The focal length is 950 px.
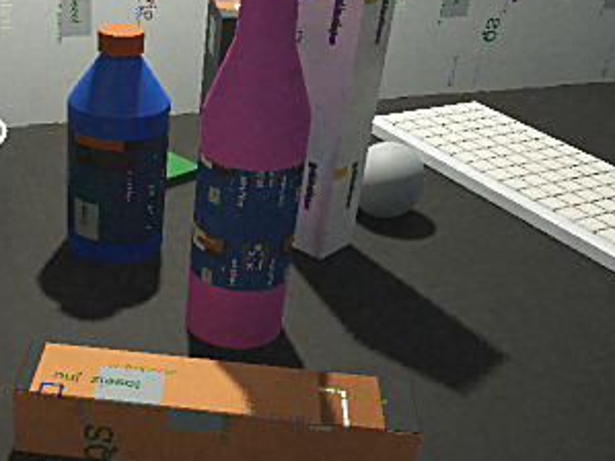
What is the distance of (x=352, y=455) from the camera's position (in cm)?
46.2

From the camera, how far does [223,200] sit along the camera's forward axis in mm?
529

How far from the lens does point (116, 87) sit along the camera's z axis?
599mm

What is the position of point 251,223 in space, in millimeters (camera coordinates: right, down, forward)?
(-31, -4, 533)

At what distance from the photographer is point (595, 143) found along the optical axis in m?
0.96

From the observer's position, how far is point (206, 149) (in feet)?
1.73

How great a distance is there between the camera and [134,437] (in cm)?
45.5

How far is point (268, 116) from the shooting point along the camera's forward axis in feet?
1.67

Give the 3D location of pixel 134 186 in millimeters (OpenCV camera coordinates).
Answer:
(-113, -30, 622)

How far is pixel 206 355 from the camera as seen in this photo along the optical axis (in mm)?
559

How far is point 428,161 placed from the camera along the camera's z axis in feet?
2.81

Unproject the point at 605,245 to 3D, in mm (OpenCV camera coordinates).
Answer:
(207, 13, 727)

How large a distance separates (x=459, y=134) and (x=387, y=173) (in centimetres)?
18.9
